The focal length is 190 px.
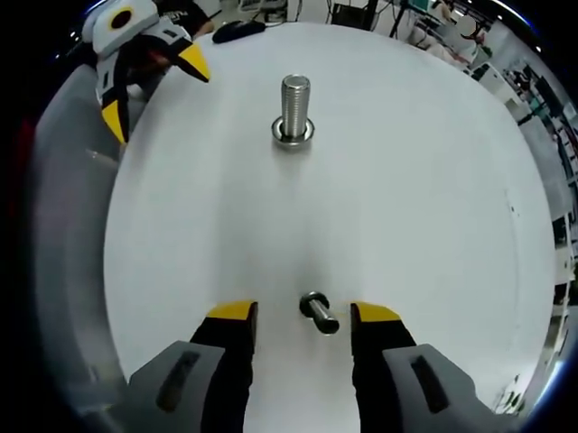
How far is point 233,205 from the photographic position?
0.15 m

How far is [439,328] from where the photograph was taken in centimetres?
12.7

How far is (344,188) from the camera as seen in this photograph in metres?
0.16

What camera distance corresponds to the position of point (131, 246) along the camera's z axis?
13.7 centimetres

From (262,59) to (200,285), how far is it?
0.30m

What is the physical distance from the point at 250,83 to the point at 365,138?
0.507ft

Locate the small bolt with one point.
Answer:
(316,312)

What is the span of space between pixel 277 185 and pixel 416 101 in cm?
24.4

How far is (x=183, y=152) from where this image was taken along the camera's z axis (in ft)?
0.53

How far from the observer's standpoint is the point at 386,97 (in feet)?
0.63

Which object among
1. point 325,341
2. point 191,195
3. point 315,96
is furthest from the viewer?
point 315,96

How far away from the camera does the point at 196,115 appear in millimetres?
175

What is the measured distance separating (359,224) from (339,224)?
1.8 cm

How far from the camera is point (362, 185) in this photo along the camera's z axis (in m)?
0.16

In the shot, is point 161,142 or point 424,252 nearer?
point 424,252

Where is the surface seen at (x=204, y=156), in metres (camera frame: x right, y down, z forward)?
(-0.087, -0.061, 0.161)

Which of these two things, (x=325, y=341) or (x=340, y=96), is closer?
(x=325, y=341)

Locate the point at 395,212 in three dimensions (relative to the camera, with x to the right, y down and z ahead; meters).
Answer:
(0.088, -0.007, 0.153)
